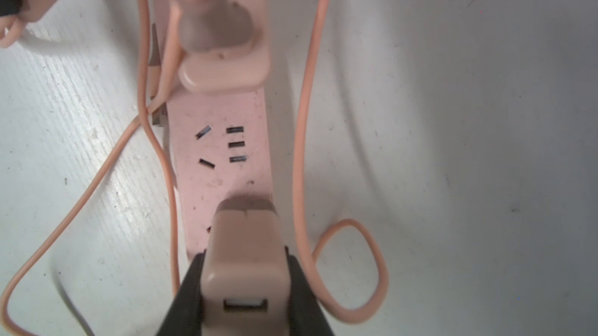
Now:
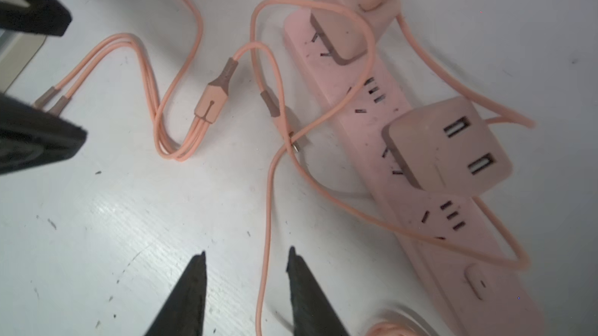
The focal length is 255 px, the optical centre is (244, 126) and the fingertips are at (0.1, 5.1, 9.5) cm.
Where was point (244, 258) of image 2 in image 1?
[45, 202]
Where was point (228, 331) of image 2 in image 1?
out of view
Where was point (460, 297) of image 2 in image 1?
out of view
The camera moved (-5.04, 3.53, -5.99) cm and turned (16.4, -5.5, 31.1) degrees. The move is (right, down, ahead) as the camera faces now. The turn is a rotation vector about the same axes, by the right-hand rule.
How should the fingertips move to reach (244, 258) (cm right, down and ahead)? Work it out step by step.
In image 1: (45, 202)
Lens distortion: small
Without the rotation = (45, 202) rotated by (-16.4, 5.5, -31.1) degrees = (142, 385)
Parallax in y = 385 - 258 = 127 px
Pixels from centre = 385 - 126 = 259 px
Depth = (focal length * move down - pixels from centre * move ahead) / parallax = (255 * 3.53 - 259 * (-5.99)) / 127 = (900.15 - (-1551.41)) / 127 = 2451.56 / 127 = 19.3 cm
Right of the camera ~ 0.0 cm
Down from the camera ~ 9.4 cm
From the fingertips = (right, down, depth) - fingertips = (0.0, 9.4, 19.3) - (0.1, 5.1, 9.5) = (-0.1, 4.3, 9.8) cm
Between the fingers? no
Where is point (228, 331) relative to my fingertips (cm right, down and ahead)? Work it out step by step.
In image 1: out of view, so can't triangulate
Estimated depth ~ 18.0 cm
Right of the camera ~ -1.1 cm
Down from the camera ~ 13.6 cm
From the fingertips = (right, down, depth) - fingertips = (-1.1, 13.6, 18.0) - (0.1, 5.1, 9.5) = (-1.2, 8.5, 8.5) cm
Between the fingers? no
